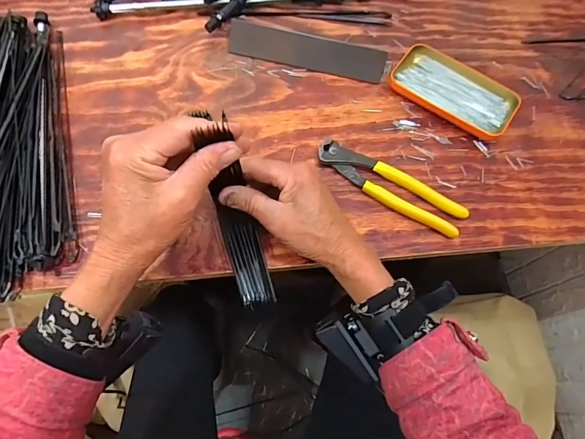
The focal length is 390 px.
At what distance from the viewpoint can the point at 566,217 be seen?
425mm

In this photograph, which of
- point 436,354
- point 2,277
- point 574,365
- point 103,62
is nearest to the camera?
point 436,354

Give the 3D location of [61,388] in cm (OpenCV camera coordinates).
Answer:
(-15.6, 11.5, 26.2)

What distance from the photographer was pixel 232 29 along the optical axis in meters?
0.48

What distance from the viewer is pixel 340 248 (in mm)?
333

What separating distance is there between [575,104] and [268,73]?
1.304 ft

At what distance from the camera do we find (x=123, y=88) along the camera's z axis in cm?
45.8

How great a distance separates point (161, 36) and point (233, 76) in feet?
0.38

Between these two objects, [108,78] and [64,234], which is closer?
[64,234]

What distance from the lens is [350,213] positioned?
16.07 inches

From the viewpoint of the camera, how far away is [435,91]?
0.48 metres

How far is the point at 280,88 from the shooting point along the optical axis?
1.552ft

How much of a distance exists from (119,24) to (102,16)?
0.075ft

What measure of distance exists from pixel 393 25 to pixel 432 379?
455 mm

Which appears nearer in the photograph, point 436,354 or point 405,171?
point 436,354

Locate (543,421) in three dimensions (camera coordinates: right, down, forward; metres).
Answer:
(0.531, 0.428, 0.821)

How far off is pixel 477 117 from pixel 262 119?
0.846ft

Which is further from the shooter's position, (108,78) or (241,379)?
(241,379)

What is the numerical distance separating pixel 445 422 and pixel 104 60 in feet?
1.73

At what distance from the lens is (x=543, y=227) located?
418 mm

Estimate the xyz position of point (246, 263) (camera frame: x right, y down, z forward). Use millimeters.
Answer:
(-45, 43, 382)

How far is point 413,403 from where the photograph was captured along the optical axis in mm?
317

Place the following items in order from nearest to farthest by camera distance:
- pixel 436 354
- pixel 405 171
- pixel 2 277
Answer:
pixel 436 354, pixel 2 277, pixel 405 171
